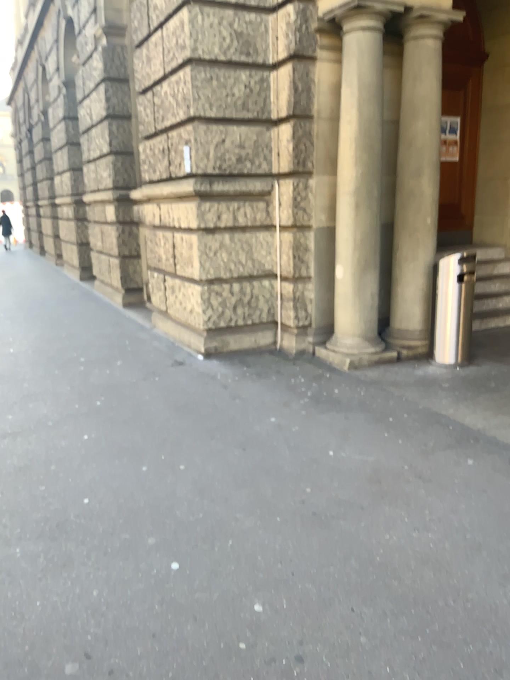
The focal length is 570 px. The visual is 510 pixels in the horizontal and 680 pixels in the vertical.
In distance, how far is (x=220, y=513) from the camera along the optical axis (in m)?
2.92

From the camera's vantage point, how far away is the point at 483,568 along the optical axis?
2.44 meters

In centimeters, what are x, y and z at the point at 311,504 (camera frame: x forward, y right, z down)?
(299, 30, 90)

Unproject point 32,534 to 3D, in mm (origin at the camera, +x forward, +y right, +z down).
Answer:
(2762, -1077, 977)

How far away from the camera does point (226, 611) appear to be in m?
2.21

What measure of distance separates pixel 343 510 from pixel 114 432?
1.77 m

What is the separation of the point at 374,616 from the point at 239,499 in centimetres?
105

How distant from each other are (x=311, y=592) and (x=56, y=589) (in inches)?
41.3

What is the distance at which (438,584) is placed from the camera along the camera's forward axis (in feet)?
7.70

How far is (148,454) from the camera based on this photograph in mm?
3625

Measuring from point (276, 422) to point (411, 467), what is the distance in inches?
42.7

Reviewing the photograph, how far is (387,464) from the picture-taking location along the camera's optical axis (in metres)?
3.42

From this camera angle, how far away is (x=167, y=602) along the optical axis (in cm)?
226

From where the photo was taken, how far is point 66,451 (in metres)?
3.67

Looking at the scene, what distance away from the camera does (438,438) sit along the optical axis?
3.76 m

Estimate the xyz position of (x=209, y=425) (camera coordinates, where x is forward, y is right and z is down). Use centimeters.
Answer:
(408, -32, 66)

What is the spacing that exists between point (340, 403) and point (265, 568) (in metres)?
2.14
